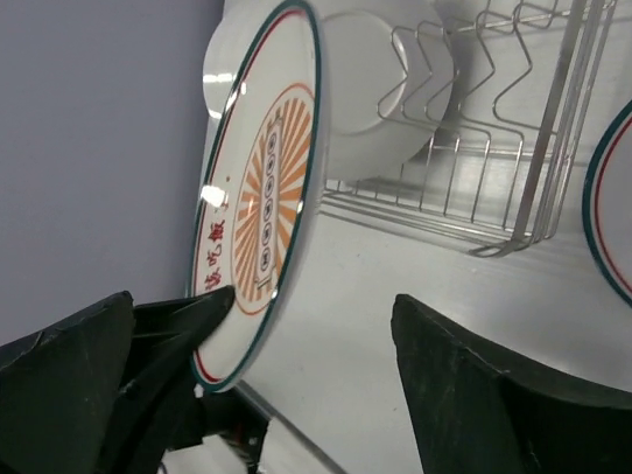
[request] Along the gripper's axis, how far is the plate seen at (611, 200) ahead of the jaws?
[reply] 15.7 centimeters more.
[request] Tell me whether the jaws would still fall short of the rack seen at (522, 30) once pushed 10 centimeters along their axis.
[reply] Yep
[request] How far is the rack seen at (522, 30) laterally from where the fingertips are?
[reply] For the rack seen at (522, 30): 21.7 centimeters to the right.
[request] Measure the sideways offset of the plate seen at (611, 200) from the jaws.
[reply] Best guess: 24.7 centimeters to the right.
